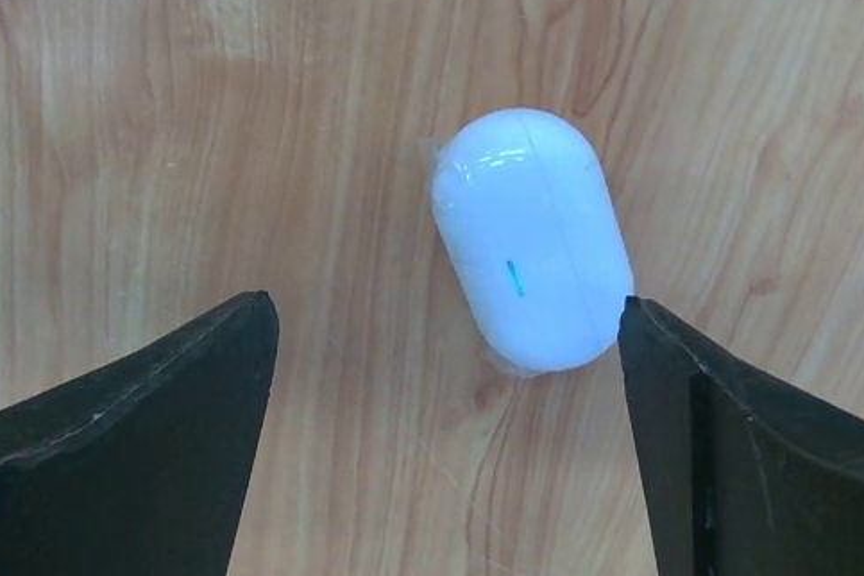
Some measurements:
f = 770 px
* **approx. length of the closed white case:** 2.6 inches
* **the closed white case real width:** 1.5 inches
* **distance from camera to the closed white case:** 6.8 inches
